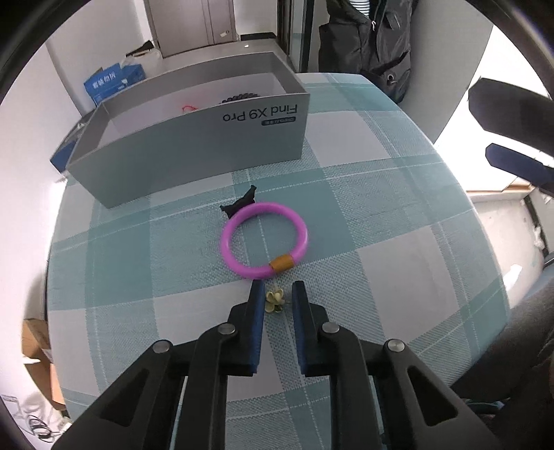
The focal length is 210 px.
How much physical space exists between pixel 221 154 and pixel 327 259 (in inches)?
4.04

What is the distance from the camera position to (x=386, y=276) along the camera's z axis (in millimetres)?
130

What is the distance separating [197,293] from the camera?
0.125m

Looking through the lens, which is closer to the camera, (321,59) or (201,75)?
(201,75)

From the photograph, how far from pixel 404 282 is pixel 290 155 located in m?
0.129

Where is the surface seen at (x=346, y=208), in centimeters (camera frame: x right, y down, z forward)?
(5.1, -2.0, 15.0)

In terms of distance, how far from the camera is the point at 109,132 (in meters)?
0.147

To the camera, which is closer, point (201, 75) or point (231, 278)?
point (231, 278)

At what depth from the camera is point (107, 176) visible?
0.385 ft

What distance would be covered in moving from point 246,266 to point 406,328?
11.5 centimetres

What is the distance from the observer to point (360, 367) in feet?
0.180

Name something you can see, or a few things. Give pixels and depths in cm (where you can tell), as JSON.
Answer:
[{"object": "pink bangle", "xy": [265, 241]}, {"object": "open grey box", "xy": [194, 152], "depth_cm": 13.1}, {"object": "small pale-green flower-shaped ornament", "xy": [276, 298], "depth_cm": 11.9}]

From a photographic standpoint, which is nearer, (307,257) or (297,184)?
(307,257)

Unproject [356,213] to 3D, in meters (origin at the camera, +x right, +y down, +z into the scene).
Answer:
(0.059, -0.016, 0.148)

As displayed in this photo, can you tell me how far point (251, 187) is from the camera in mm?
155

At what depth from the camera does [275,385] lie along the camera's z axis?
10.4 centimetres

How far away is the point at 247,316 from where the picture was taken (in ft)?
0.281

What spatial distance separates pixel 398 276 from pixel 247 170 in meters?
0.139
